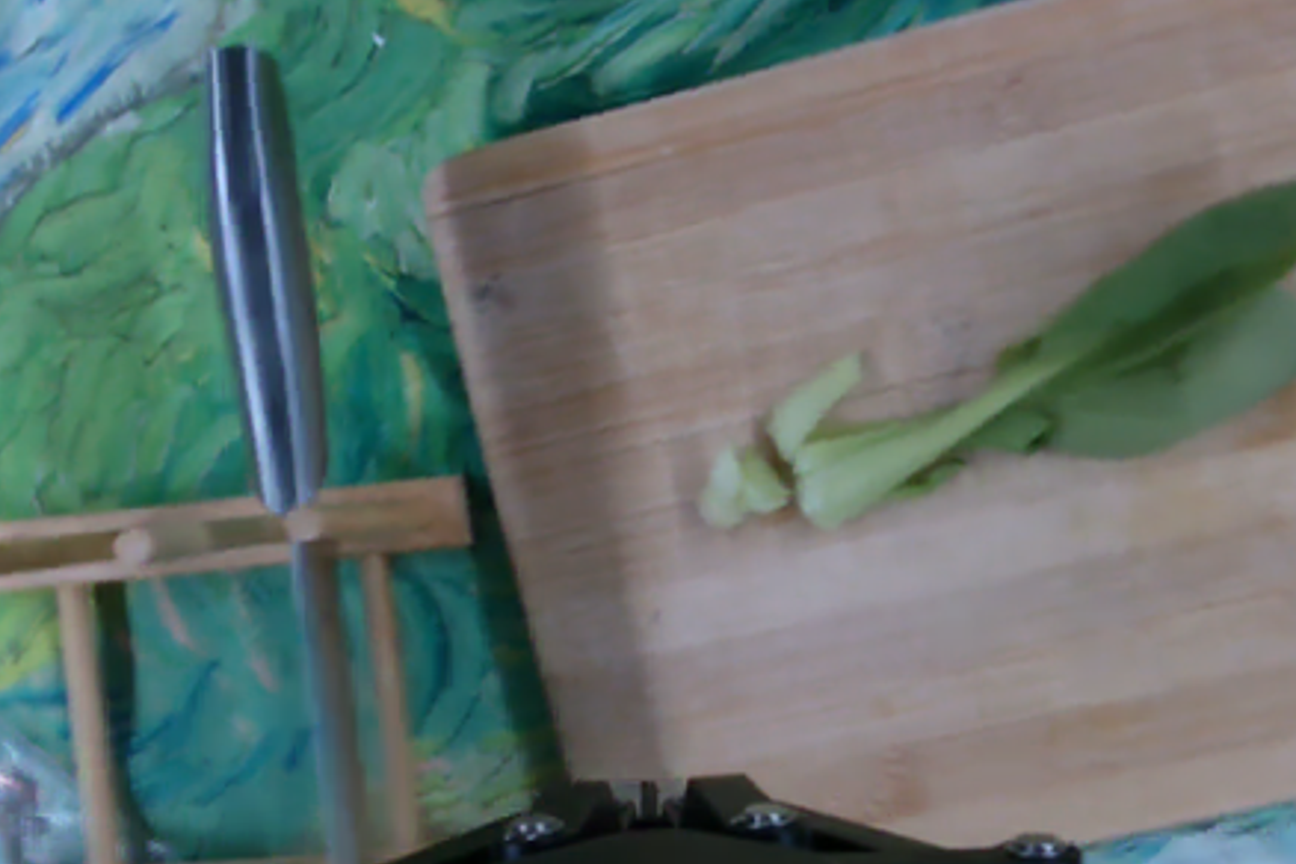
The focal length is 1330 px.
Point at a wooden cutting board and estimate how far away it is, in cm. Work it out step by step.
Position in the image: (1096, 649)
Endpoints: (1003, 10), (1174, 820)
Apparent size = √((1174 − 1003)² + (820 − 10)²) = 828 px
Actual size ≈ 23.6 cm
Distance from the camera = focal length × actual size ÷ apparent size = 1330 × 23.6 ÷ 828 = 37.9 cm
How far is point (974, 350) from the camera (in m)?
0.38
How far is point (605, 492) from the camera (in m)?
0.40
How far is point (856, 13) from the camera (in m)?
0.40
